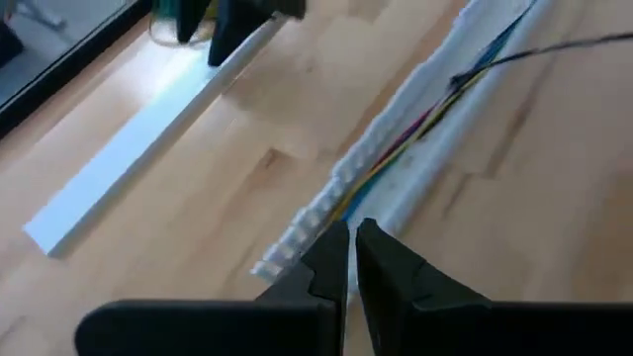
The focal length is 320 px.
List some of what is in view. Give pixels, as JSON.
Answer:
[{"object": "thin cables", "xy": [410, 133]}]

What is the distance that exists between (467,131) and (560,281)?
0.405 feet

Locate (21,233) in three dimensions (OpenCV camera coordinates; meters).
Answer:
(-0.286, 0.052, 0.304)

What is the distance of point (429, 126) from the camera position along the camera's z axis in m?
0.268

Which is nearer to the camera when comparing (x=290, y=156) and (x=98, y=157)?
(x=290, y=156)

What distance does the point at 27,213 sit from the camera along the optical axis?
31.7cm

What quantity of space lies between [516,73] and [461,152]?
0.095 metres

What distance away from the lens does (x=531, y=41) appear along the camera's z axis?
28.8 centimetres

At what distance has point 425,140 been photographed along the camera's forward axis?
10.33 inches

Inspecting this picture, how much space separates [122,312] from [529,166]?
267 mm

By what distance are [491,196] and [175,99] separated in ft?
1.065

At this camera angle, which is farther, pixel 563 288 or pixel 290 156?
pixel 290 156

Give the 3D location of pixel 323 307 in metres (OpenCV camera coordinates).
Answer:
(0.001, 0.014, 0.036)

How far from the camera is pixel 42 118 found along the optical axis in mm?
387

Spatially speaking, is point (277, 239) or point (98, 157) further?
point (98, 157)

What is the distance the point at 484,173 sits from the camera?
23.8 centimetres

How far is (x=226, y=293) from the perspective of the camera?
237 mm

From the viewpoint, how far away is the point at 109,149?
1.100ft
